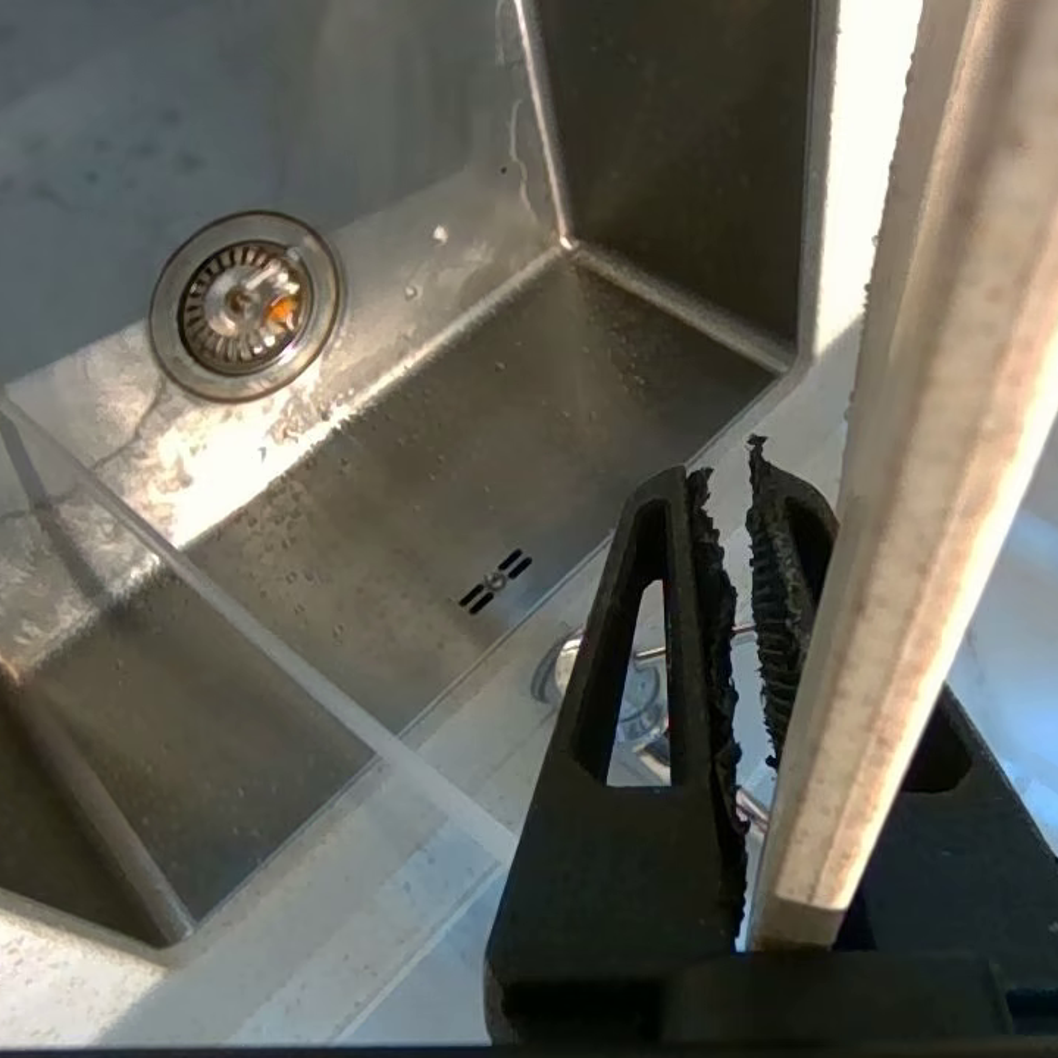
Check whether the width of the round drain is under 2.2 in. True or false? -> False
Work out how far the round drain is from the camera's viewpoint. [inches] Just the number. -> 21
